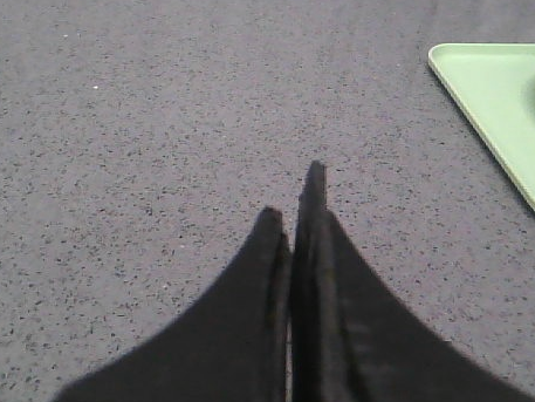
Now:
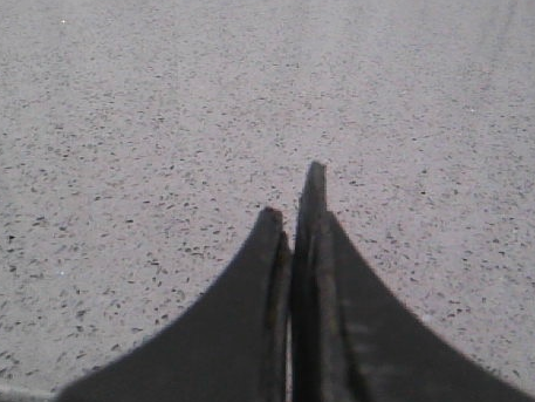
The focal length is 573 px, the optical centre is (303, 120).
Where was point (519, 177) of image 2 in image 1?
hidden
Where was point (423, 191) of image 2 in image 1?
hidden
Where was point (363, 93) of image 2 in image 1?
[204, 177]
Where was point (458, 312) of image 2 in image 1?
out of view
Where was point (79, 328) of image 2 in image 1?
out of view
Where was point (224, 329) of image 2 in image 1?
on the gripper
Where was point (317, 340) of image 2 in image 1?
on the gripper
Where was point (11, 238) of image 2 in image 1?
out of view
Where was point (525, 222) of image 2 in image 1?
hidden
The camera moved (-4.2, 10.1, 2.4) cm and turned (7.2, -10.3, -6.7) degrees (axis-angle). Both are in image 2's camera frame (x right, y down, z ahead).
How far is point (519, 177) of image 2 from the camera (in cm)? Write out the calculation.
In image 1: hidden, so can't triangulate
Estimated depth ≈ 29.1 cm
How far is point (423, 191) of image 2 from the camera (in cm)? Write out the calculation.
In image 1: hidden, so can't triangulate
Estimated depth ≈ 27.0 cm
